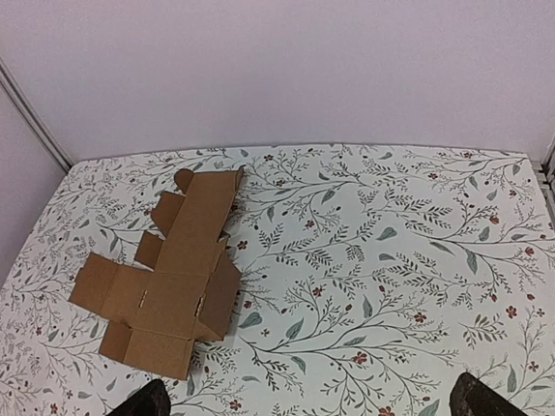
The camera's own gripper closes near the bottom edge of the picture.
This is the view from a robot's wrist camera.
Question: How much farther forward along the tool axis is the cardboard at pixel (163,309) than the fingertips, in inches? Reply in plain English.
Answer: Projected onto the approach axis, the distance from the fingertips to the cardboard at pixel (163,309) comes to 11.7 inches.

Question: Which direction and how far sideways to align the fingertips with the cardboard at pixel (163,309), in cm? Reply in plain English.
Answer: The lateral move that lines the hand up with the cardboard at pixel (163,309) is 21.0 centimetres to the left.

